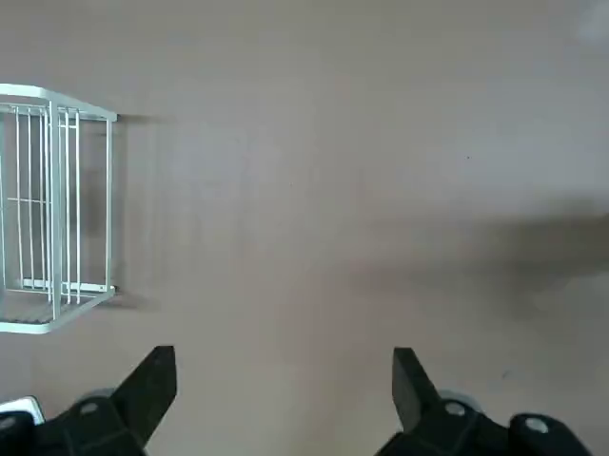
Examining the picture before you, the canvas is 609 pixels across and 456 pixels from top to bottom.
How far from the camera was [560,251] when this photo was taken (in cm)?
63.3

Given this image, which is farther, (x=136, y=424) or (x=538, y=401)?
(x=538, y=401)

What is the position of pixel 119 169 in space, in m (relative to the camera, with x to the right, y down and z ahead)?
(-0.320, -0.109, 0.629)

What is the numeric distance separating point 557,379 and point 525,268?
218mm

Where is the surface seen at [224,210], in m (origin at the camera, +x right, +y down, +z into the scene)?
(-0.141, -0.039, 0.636)

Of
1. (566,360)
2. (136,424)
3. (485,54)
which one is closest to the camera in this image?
(136,424)

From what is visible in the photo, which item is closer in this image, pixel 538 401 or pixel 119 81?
pixel 119 81

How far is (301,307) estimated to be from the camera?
655mm

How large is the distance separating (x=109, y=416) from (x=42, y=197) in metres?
0.69

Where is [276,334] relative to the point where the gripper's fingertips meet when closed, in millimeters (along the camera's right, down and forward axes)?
(-45, 132, 506)

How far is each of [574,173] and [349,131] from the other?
0.39m

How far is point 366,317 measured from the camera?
25.78 inches

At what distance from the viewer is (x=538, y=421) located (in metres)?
0.09

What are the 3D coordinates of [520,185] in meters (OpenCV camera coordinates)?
(0.362, -0.081, 0.620)

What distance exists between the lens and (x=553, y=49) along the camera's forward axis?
0.59 m

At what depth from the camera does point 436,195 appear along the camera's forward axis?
62.6 centimetres

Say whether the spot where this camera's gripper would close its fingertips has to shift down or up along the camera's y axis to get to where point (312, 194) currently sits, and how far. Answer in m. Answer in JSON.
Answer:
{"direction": "up", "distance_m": 0.117}

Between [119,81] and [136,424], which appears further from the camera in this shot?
[119,81]

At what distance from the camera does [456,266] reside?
2.100 feet

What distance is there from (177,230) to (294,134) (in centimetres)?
26.1

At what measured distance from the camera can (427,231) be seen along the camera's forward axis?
0.63 m

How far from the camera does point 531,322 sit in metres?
0.65

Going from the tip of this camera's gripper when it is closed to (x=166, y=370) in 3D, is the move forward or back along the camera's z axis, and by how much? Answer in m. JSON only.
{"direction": "back", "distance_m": 0.024}

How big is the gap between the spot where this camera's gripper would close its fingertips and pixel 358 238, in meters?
0.49

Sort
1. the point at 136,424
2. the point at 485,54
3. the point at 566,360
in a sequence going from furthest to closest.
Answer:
1. the point at 566,360
2. the point at 485,54
3. the point at 136,424

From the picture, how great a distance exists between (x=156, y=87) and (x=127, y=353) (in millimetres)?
474

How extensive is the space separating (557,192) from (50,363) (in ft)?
3.12
